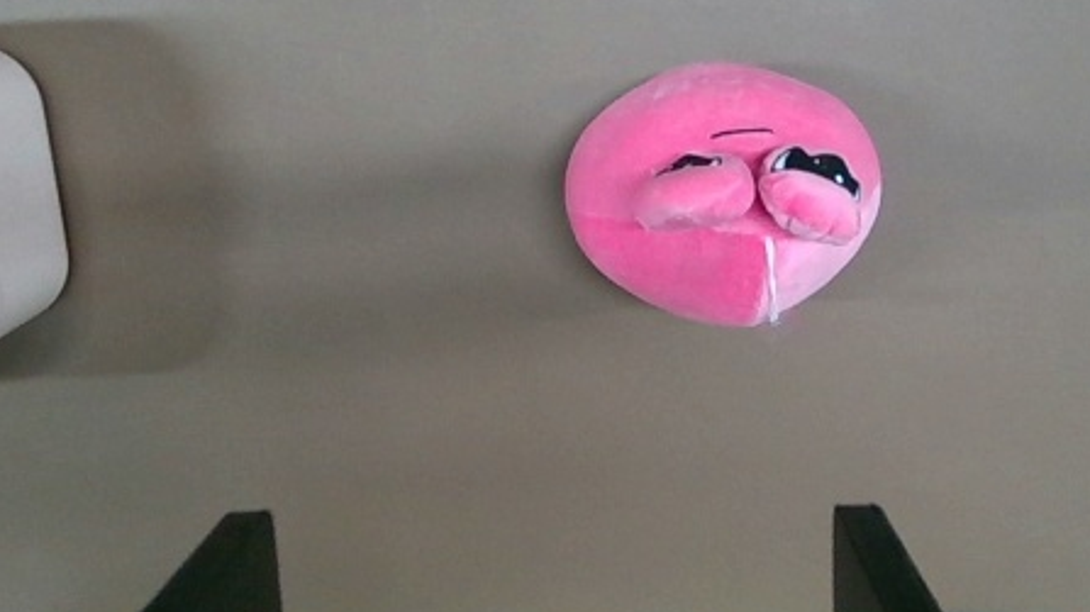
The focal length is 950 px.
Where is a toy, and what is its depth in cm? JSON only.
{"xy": [725, 184], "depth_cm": 45.3}
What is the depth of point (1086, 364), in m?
0.65
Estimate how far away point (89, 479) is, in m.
0.71
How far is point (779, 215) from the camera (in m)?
0.47
